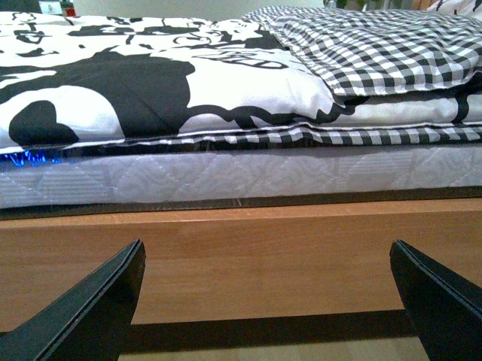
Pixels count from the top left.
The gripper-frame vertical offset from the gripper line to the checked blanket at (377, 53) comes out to 29 mm up.
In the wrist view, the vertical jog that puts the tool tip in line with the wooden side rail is 159 mm down.
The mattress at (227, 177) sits 299 mm from the camera.
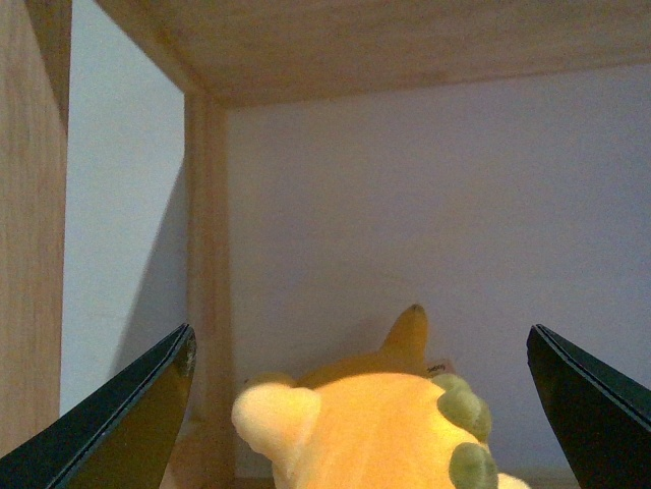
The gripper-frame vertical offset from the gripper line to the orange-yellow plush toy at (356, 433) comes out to 110 mm down.
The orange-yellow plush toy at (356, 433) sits 201 mm from the camera.
